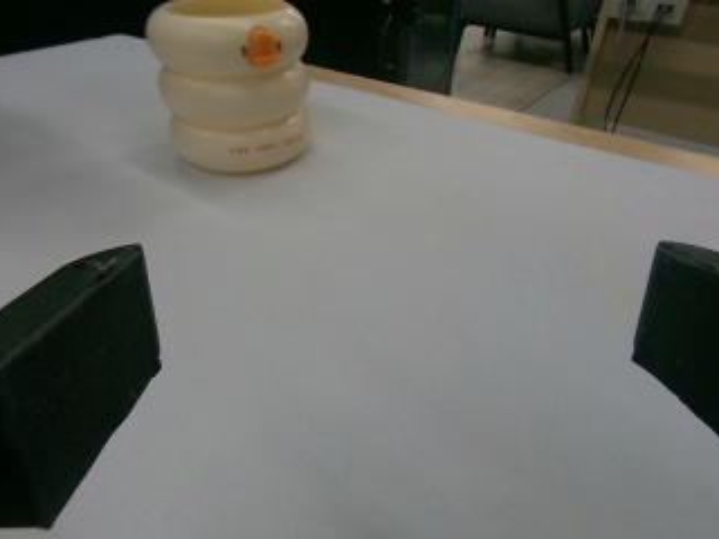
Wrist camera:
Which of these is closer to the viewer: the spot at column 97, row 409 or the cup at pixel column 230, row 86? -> I'd say the spot at column 97, row 409.
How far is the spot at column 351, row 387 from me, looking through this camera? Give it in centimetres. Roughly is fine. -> Approximately 20 centimetres.
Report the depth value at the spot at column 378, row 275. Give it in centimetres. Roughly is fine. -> It's about 25 centimetres away.
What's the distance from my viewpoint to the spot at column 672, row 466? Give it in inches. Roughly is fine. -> 7 inches, roughly.
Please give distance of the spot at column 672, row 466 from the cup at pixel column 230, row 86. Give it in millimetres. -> Best guess: 296 millimetres.
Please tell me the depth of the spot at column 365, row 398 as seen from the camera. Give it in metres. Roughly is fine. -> Close to 0.19 metres.
